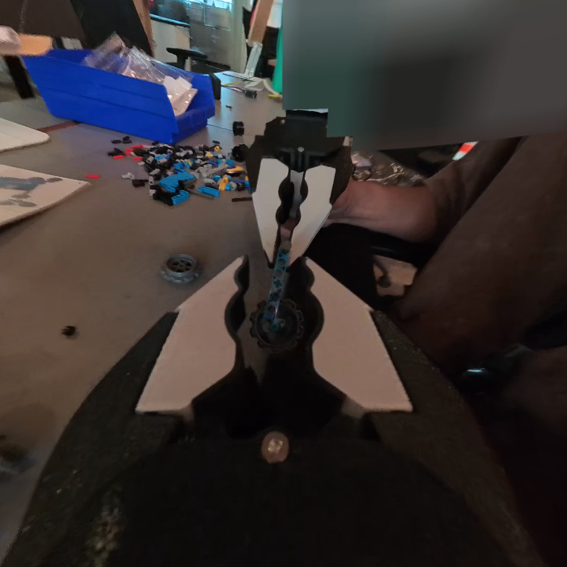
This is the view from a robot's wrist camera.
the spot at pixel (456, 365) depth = 24.9 centimetres.
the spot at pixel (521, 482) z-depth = 18.6 centimetres.
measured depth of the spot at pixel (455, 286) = 27.4 centimetres.
